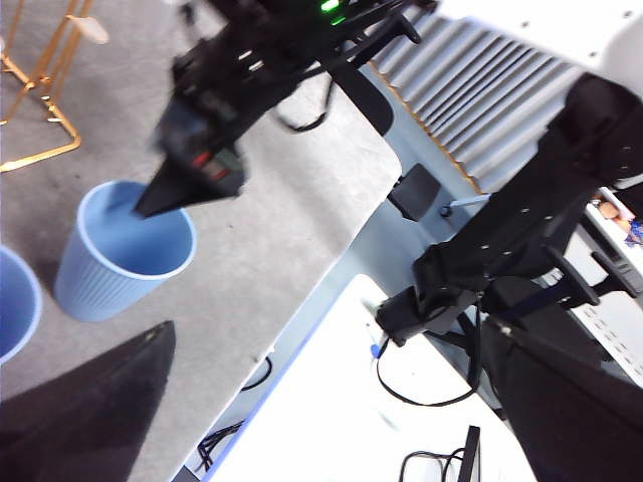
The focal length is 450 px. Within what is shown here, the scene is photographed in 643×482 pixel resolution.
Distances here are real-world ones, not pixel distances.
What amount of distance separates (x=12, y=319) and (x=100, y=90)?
1.066 ft

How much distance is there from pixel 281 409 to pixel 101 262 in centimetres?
24.0

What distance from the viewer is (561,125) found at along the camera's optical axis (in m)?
0.409

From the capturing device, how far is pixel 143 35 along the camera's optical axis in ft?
1.955

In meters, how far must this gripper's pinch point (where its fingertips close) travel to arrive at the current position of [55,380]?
0.068

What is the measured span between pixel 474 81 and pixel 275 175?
7.891 ft

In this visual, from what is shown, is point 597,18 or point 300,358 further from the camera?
point 300,358

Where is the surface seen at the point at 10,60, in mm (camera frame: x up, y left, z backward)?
(179, 314, -449)

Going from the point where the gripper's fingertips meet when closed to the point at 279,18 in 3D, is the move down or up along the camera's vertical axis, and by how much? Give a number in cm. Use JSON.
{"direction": "up", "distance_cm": 16.3}

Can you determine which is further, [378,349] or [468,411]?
[468,411]

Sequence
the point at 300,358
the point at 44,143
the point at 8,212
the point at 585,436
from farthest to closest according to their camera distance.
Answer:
the point at 300,358 → the point at 44,143 → the point at 8,212 → the point at 585,436

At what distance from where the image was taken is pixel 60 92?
1.537ft

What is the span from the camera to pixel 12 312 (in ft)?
0.879

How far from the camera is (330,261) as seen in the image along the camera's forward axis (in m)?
0.601

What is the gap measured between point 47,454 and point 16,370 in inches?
12.06

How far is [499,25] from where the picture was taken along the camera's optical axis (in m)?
0.302

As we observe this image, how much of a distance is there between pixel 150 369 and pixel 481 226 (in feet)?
1.439

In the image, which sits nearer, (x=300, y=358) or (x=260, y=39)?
(x=260, y=39)

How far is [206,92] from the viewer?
12.11 inches

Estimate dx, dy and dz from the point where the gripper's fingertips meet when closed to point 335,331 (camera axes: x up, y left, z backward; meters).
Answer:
(-0.084, -0.008, -0.426)

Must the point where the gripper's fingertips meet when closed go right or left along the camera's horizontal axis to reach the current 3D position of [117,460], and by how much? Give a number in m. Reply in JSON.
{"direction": "left", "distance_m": 0.047}

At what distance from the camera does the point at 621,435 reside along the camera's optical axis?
0.080 m

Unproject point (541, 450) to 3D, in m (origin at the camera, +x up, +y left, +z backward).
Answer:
(-0.048, -0.048, -0.104)

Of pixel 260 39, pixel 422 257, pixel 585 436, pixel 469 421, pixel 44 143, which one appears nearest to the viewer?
pixel 585 436

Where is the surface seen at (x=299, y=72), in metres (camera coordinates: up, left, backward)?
(0.113, 0.019, -0.306)

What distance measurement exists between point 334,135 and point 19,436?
0.743 metres

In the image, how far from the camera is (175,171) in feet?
1.071
